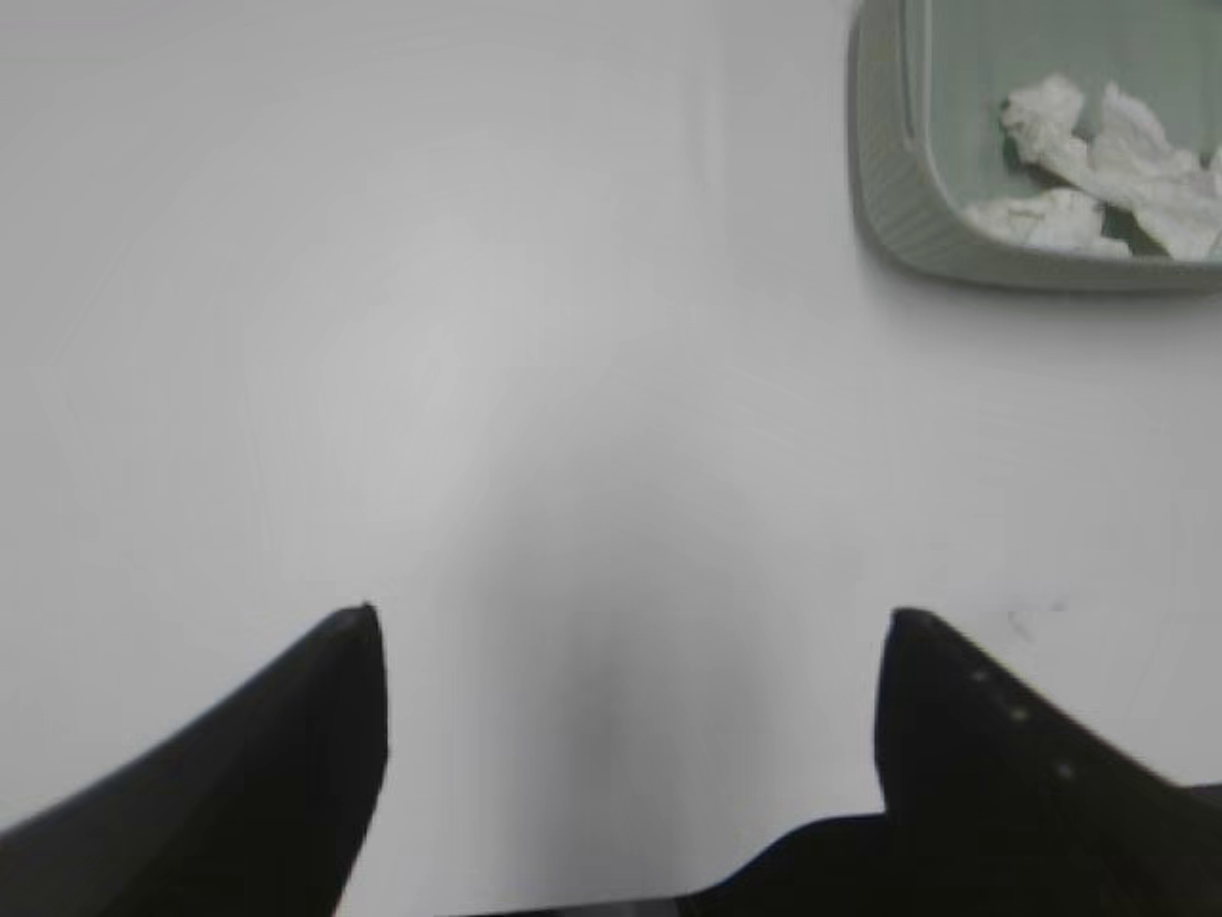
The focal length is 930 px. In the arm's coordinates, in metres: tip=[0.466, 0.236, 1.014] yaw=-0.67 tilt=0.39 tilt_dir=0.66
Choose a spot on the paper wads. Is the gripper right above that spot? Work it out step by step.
Paper wads: pixel (1108, 165)
Where the gripper would land: (560, 525)
Gap right in the picture ≈ 0.214 m
Gap up in the picture ≈ 0.147 m
Picture right, in the arm's axes = (cos(yaw), sin(yaw)) = (cos(-0.67), sin(-0.67)) = (0.784, -0.621)
Picture up, in the arm's axes = (-sin(yaw), cos(yaw)) = (0.621, 0.784)
Move = gap right × picture right + gap up × picture up = 0.214 × (0.784, -0.621) + 0.147 × (0.621, 0.784) = (0.259, -0.018) m
New position = tip + move = (0.466, 0.236) + (0.259, -0.018) = (0.725, 0.218) m
Length of the move = √(0.259² + (-0.018)²) = 0.260 m
Lined up (within 0.02 m)? 0.260 ≥ 0.02, so no
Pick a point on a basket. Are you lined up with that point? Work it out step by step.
Basket: pixel (883, 172)
Where the gripper would land: (560, 525)
Gap right in the picture ≈ 0.119 m
Gap up in the picture ≈ 0.136 m
Picture right, in the arm's axes = (cos(yaw), sin(yaw)) = (cos(-0.67), sin(-0.67)) = (0.784, -0.621)
Picture up, in the arm's axes = (-sin(yaw), cos(yaw)) = (0.621, 0.784)
Move = gap right × picture right + gap up × picture up = 0.119 × (0.784, -0.621) + 0.136 × (0.621, 0.784) = (0.178, 0.033) m
New position = tip + move = (0.466, 0.236) + (0.178, 0.033) = (0.644, 0.269) m
Length of the move = √(0.178² + 0.033²) = 0.181 m
Lined up (within 0.02 m)? 0.181 ≥ 0.02, so no
